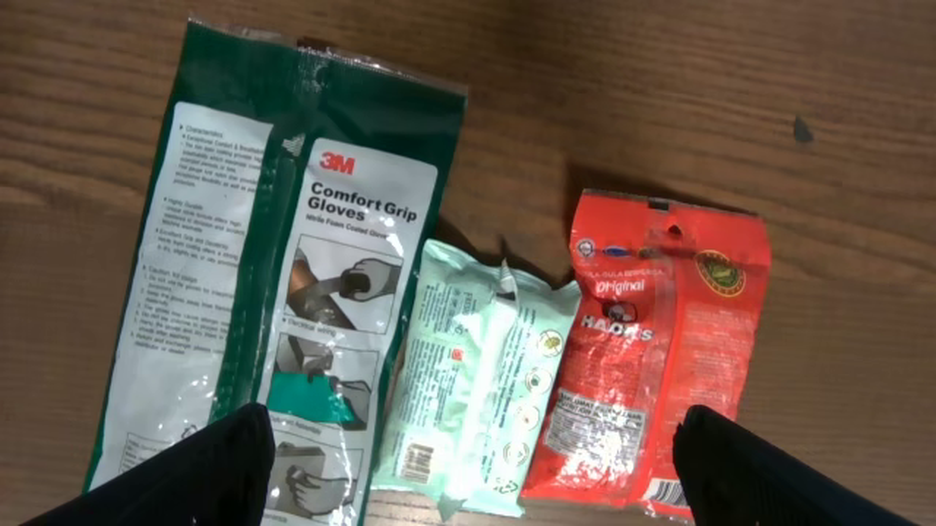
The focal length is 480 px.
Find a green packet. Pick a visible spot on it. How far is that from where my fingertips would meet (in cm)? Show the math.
Where the fingertips would meet: pixel (466, 431), depth ~ 9.5 cm
Green packet: pixel (492, 319), depth ~ 22.5 cm
Forward = object depth - fingertip depth = 22.5 - 9.5 = 13.0 cm
Right of the fingertips ~ 1.1 cm
Down from the fingertips ~ -0.7 cm
Total distance = sqrt(forward**2 + right**2 + down**2) = sqrt(13.0**2 + 1.1**2 + (-0.7)**2) = 13.1 cm
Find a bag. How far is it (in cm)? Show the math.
Position in the image: (310, 136)
Edges: (138, 249), (404, 315)
Size in the image = sqrt((404 - 138)**2 + (315 - 249)**2) = 274 px
Actual size ~ 13.1 cm
Distance from the camera = focal length * actual size / size in the image = 480 * 13.1 / 274 = 22.9 cm
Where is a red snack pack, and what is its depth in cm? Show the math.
Position in the image: (670, 257)
Edges: (570, 343), (745, 376)
Size in the image = sqrt((745 - 570)**2 + (376 - 343)**2) = 178 px
Actual size ~ 8.8 cm
Distance from the camera = focal length * actual size / size in the image = 480 * 8.8 / 178 = 23.7 cm
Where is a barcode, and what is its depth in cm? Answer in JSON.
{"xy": [417, 460], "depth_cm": 23.0}
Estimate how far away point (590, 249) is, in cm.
23.1
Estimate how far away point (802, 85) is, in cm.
26.4
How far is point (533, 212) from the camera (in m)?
0.251
